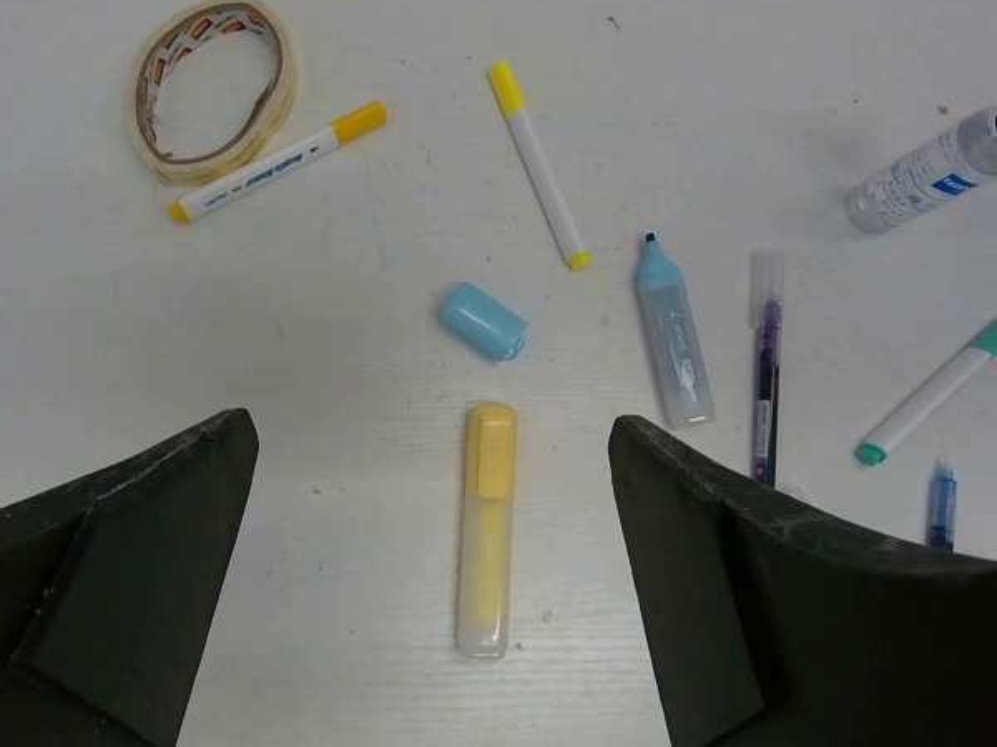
Fingertips: closer than 12 centimetres to the purple pen at (x=770, y=261)? Return a boolean.
False
What's the forward offset of the blue pen at (x=942, y=488) from the fingertips along the tool axis? [centimeters]
8.1 centimetres.
Along the gripper's axis, how far is the yellow highlighter at (x=492, y=422) ahead of the jaws? [centimeters]
9.3 centimetres.
Would the gripper still be short of the yellow-capped marker at (x=510, y=100) after advancing 10 centimetres in the direction it points? Return a boolean.
True
